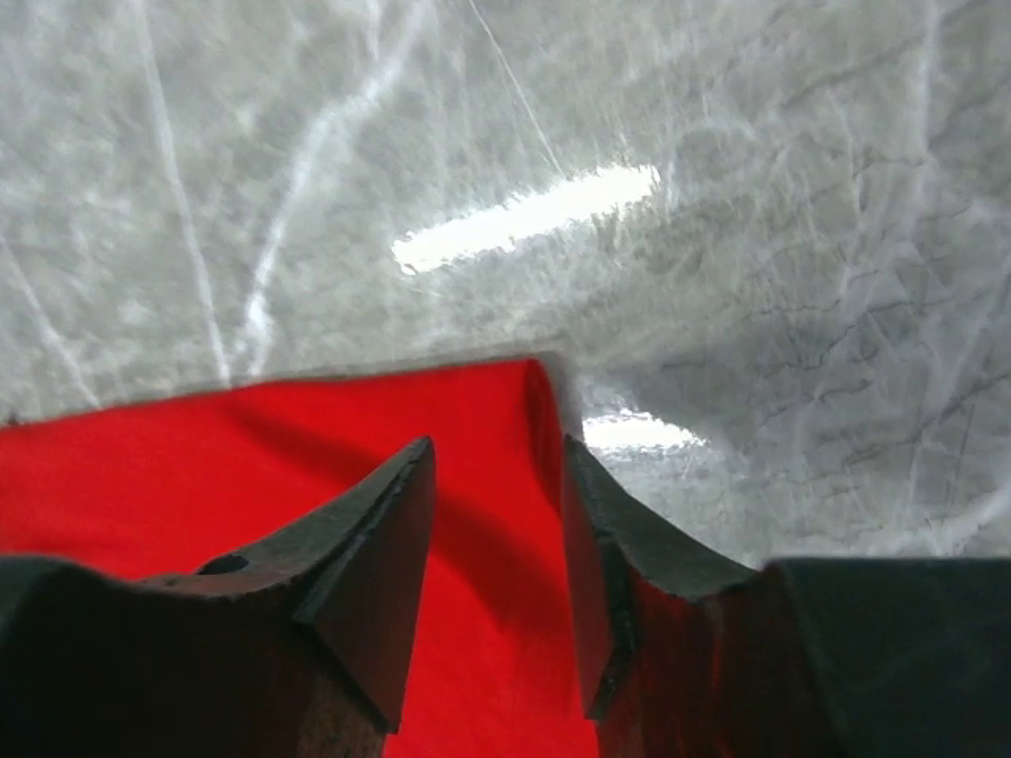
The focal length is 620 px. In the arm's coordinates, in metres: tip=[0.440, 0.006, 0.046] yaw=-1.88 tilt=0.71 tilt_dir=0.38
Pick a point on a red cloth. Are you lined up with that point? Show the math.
Red cloth: pixel (138, 490)
Going straight down, the gripper lands at: (551, 410)
Gap right in the image ≈ -0.222 m
Gap up in the image ≈ -0.085 m
Image right, in the arm's axes = (cos(yaw), sin(yaw)) = (cos(-1.88), sin(-1.88)) = (-0.304, -0.953)
Image up, in the arm's axes = (-sin(yaw), cos(yaw)) = (0.953, -0.304)
Move = gap right · image right + gap up · image up = -0.222 · (-0.304, -0.953) + (-0.085) · (0.953, -0.304) = (-0.014, 0.237) m
Goal = tip + move = (0.440, 0.006) + (-0.014, 0.237) = (0.426, 0.243) m
Length of the move = √((-0.014)² + 0.237²) = 0.237 m
Lined up (within 0.02 m)? 0.237 ≥ 0.02, so no
